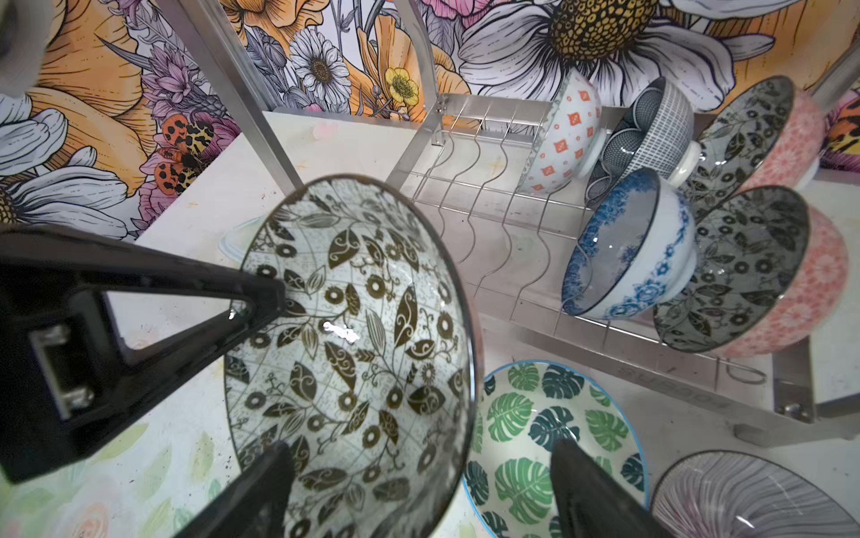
Seen from the wrist camera, the blue-white floral bowl @ (631, 266) is offset from the fingertips by 5.3 inches to the right.
Seen from the wrist camera, the leaf-patterned bowl @ (542, 404) is offset from the fingertips by 4.2 inches to the right.
Projected onto the approach axis, the distance from the fingertips to the leaf-patterned bowl @ (542, 404) comes to 4.9 inches.
On the wrist cam picture, the blue-white floral bowl @ (631, 266) is away from where the fingers aim, vertically, by 0.5 inches up.
To be level with the blue-white floral bowl @ (631, 266), the gripper must still advance 4.4 inches.
